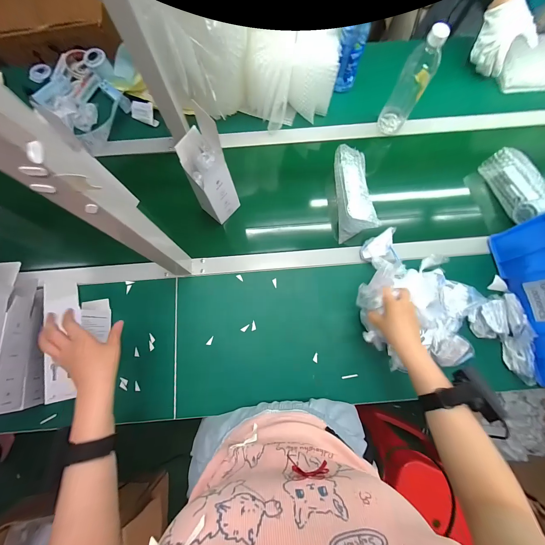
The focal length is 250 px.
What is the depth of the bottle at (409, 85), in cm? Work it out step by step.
Edge pixels: (443, 22), (387, 135)
Physical size ≈ 28.8 cm
Size in the image = √((443 - 387)² + (135 - 22)²) = 126 px
Distance = focal length · physical size / size in the image = 250 · 28.8 / 126 = 57.1 cm
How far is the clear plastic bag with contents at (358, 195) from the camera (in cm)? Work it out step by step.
Edge pixels: (344, 144), (349, 239)
Physical size ≈ 22.7 cm
Size in the image = √((349 - 344)² + (239 - 144)²) = 95 px
Distance = focal length · physical size / size in the image = 250 · 22.7 / 95 = 59.7 cm
